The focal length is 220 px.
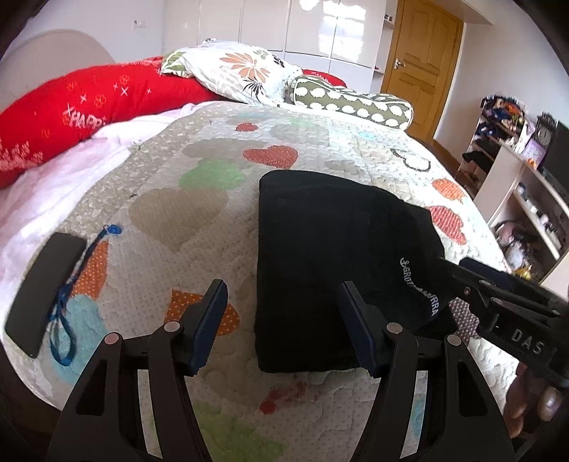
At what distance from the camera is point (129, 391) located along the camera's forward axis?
0.046 meters

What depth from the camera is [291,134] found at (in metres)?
0.418

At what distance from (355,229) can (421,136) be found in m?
3.257

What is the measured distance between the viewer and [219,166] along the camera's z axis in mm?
312

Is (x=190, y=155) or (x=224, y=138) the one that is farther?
(x=224, y=138)

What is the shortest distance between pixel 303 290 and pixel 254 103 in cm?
61.4

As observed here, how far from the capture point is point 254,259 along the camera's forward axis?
0.200 m

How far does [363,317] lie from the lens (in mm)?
84

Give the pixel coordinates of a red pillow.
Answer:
(89,106)

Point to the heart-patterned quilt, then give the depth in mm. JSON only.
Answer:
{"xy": [177, 220], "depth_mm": 225}

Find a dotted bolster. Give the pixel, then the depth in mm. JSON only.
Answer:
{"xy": [355, 99], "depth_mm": 567}

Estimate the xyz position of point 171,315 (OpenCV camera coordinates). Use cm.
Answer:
(-8.8, 6.6, 15.0)

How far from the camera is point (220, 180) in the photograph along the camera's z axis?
0.944ft

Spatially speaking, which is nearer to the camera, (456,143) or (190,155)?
(190,155)

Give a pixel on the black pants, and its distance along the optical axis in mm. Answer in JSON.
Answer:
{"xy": [320, 248], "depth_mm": 171}

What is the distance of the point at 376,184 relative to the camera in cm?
31.6

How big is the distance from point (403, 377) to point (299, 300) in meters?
0.096

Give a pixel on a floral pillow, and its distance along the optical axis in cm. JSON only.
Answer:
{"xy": [242, 71], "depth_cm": 53.1}

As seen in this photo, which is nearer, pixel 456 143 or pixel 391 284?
pixel 391 284

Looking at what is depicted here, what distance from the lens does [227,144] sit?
36.9cm

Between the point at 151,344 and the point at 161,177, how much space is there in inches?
11.21

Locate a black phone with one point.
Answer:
(46,291)

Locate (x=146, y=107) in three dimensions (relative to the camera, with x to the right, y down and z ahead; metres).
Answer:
(-0.402, -0.371, 0.482)
